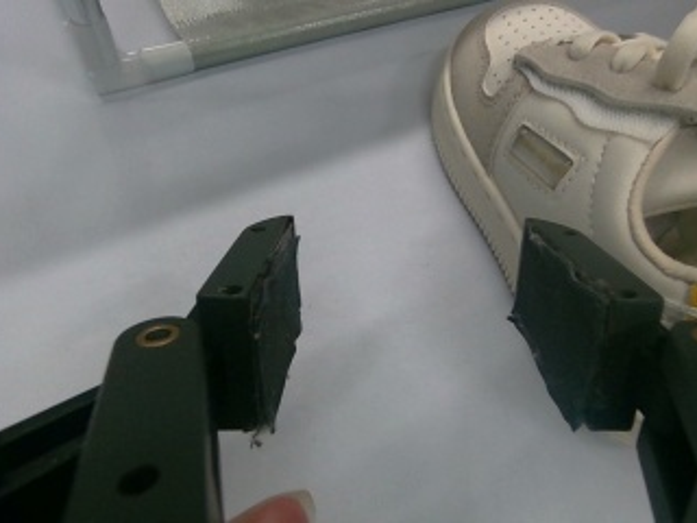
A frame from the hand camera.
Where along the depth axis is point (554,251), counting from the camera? 8.7 centimeters
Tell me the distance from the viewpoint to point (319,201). 16.3 centimeters
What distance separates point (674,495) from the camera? 6.0 centimeters
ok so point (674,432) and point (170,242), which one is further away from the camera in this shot point (170,242)
